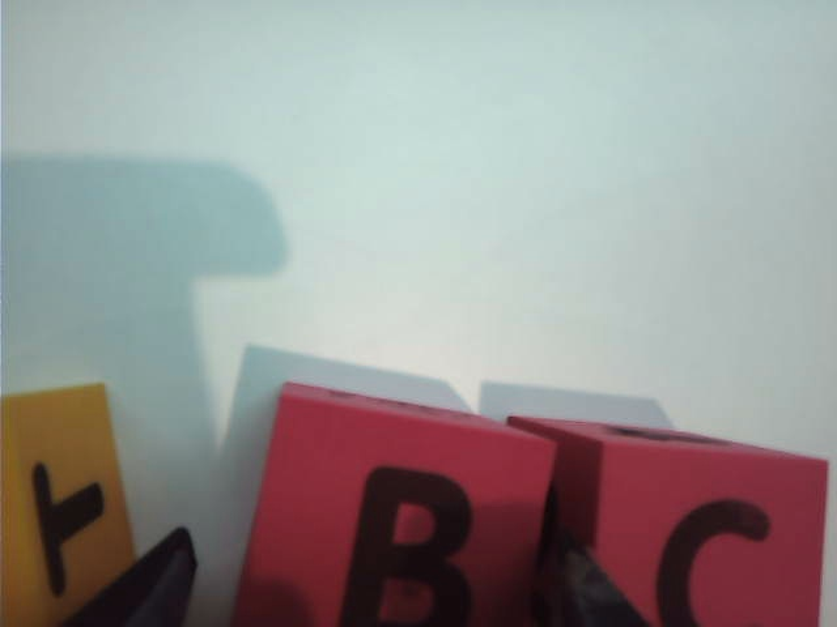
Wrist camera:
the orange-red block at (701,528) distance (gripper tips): 6 centimeters
